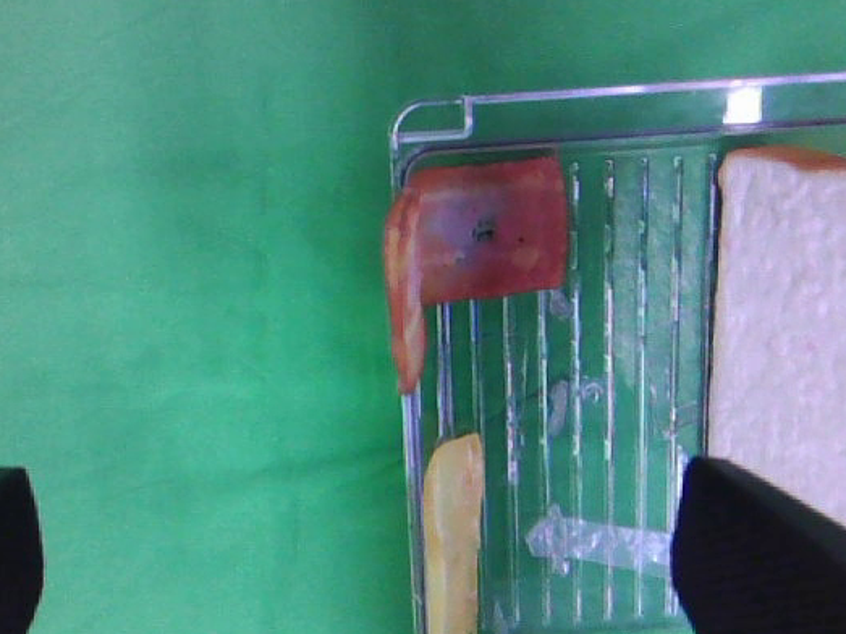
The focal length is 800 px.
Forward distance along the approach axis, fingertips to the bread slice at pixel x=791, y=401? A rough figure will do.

Estimated 10 cm.

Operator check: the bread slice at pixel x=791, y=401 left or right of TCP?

Right for the bread slice at pixel x=791, y=401.

